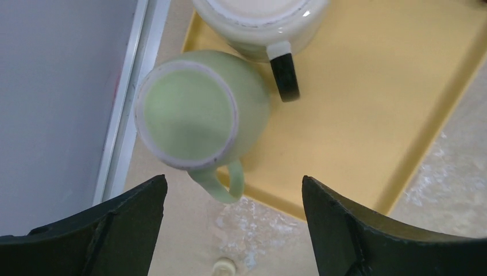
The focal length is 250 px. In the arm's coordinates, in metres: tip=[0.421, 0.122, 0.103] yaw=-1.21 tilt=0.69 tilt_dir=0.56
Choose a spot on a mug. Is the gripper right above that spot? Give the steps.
Mug: at (203, 102)
Where the gripper would land: (252, 151)
Error right in the picture ~ -0.011 m
Error up in the picture ~ 0.046 m
Picture right, in the arm's axes = (cos(yaw), sin(yaw)) = (cos(-1.21), sin(-1.21)) = (0.353, -0.936)
Picture up, in the arm's axes = (-sin(yaw), cos(yaw)) = (0.936, 0.353)
Move = error right * picture right + error up * picture up = -0.011 * (0.353, -0.936) + 0.046 * (0.936, 0.353) = (0.039, 0.027) m
New position = tip + move = (0.421, 0.122) + (0.039, 0.027) = (0.460, 0.149) m
Length of the move = sqrt(0.039**2 + 0.027**2) = 0.047 m
Lined up (within 0.02 m)? 0.047 >= 0.02, so no
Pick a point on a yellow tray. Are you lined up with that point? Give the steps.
Yellow tray: at (389, 61)
Where the gripper would land: (252, 151)
Error right in the picture ~ 0.112 m
Error up in the picture ~ 0.079 m
Picture right, in the arm's axes = (cos(yaw), sin(yaw)) = (cos(-1.21), sin(-1.21)) = (0.353, -0.936)
Picture up, in the arm's axes = (-sin(yaw), cos(yaw)) = (0.936, 0.353)
Move = error right * picture right + error up * picture up = 0.112 * (0.353, -0.936) + 0.079 * (0.936, 0.353) = (0.113, -0.077) m
New position = tip + move = (0.421, 0.122) + (0.113, -0.077) = (0.534, 0.045) m
Length of the move = sqrt(0.113**2 + (-0.077)**2) = 0.137 m
Lined up (within 0.02 m)? 0.137 >= 0.02, so no
